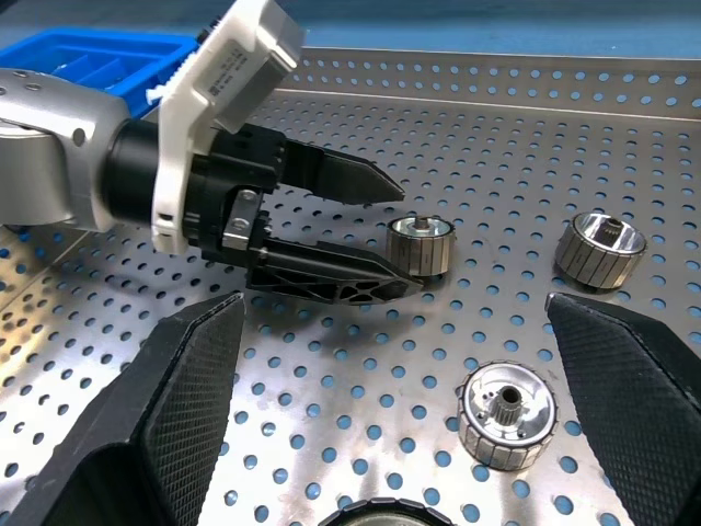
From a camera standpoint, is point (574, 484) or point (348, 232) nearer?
point (574, 484)

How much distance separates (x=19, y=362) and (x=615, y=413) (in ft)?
0.914

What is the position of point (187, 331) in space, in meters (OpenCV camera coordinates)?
(-0.027, 0.012, 0.075)

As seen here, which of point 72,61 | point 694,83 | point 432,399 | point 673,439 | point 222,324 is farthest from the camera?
point 72,61

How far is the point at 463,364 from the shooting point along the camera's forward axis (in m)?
0.197

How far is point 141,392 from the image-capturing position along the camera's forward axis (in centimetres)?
6.2

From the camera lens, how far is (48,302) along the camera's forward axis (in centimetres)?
26.3

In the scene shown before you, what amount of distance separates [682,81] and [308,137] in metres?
0.262

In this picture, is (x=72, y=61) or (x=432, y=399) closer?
(x=432, y=399)

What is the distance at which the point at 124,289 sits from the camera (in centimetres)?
26.2

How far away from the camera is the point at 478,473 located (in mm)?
167

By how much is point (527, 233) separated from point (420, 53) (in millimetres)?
180

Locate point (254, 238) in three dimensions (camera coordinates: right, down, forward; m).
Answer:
(-0.035, -0.009, 0.172)

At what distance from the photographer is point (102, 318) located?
24.8cm

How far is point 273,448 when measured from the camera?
7.23 inches

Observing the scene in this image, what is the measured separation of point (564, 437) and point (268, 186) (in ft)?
0.516

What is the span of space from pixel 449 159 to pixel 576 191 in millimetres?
84

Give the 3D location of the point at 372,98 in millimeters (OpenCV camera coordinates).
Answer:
(27, -145, 382)

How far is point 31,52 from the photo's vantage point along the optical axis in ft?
1.550

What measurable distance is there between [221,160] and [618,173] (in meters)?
0.240

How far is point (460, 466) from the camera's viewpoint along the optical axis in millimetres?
169

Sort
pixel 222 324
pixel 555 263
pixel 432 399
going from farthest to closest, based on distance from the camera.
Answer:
pixel 555 263 > pixel 432 399 > pixel 222 324

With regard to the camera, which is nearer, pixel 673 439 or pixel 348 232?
pixel 673 439
